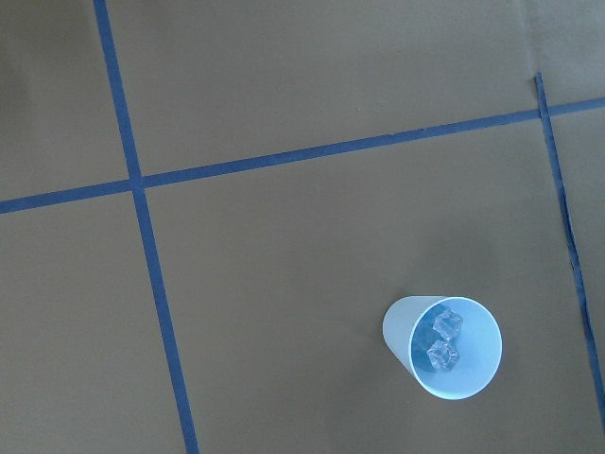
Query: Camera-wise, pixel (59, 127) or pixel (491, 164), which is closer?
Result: Pixel (59, 127).
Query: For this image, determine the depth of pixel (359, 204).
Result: ~40.6 centimeters.
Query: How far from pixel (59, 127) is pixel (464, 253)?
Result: ~37.7 centimeters.
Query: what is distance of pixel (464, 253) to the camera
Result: ~42.3 centimeters.
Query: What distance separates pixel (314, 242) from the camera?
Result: ~39.7 centimeters.
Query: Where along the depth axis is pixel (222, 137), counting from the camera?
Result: ~38.5 centimeters.
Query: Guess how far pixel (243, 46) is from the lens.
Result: ~39.0 centimeters.
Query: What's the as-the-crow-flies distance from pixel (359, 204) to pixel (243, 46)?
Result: ~17.5 centimeters.
